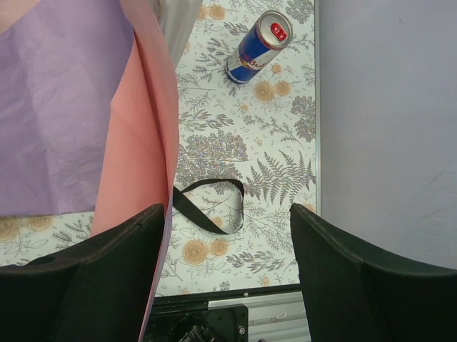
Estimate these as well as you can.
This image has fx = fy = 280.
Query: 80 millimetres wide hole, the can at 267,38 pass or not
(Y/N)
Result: Y.
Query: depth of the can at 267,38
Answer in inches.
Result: ~14.3 inches.
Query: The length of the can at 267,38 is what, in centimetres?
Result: ~12.9 centimetres.
